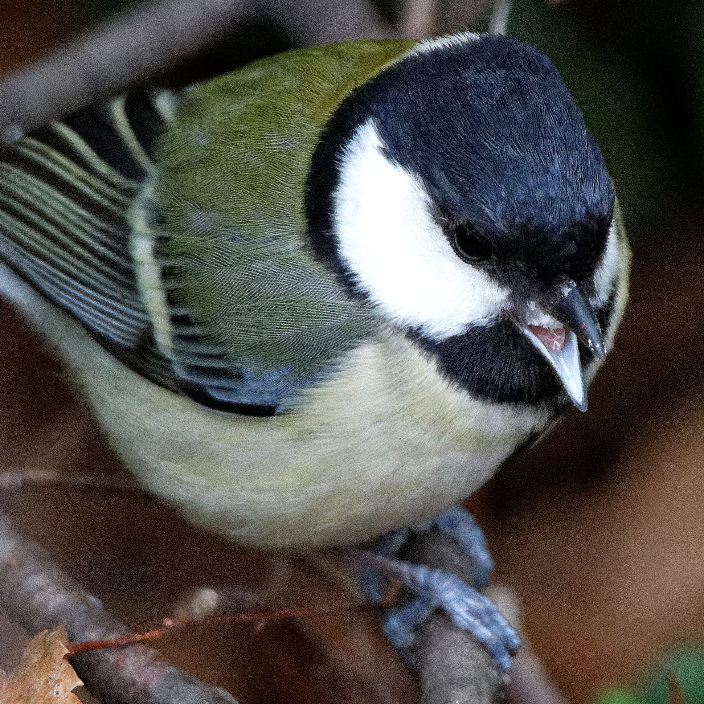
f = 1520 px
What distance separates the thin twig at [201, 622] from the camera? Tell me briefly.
About 14 centimeters from the camera.
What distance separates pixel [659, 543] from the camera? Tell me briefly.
About 20 centimeters from the camera.
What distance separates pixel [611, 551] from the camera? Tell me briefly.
About 20 centimeters from the camera.
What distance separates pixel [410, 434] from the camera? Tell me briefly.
About 15 centimeters from the camera.
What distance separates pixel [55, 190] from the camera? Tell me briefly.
About 18 centimeters from the camera.
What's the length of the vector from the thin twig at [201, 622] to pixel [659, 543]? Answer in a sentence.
The distance is about 8 centimeters.
